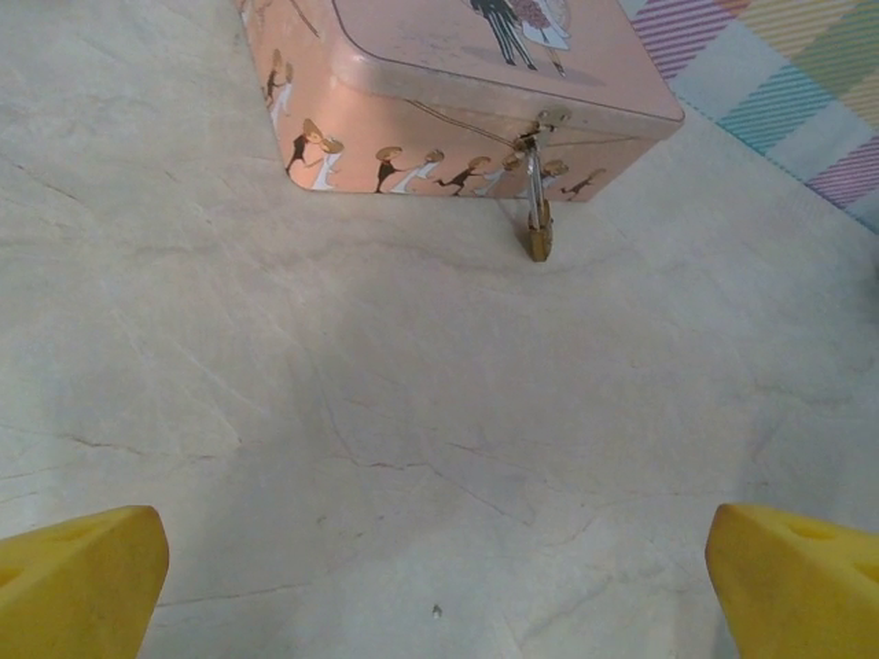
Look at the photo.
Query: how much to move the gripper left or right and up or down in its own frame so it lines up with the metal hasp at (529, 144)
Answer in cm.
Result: 5.4 centimetres right / 3.4 centimetres up
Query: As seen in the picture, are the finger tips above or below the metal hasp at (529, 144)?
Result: below
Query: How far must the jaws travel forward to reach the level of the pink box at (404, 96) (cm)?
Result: 18.7 centimetres
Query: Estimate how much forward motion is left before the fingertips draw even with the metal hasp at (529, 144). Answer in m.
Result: 0.246 metres
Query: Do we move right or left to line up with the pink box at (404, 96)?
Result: left
